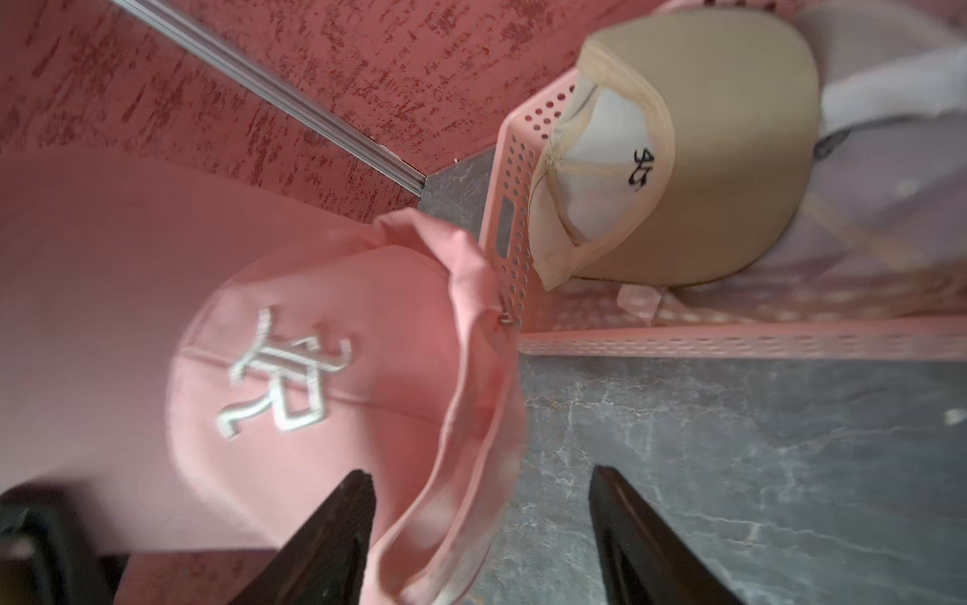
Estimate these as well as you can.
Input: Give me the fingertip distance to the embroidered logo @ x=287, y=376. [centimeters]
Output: 8.3
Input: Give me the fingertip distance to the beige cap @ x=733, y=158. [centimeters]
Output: 26.2
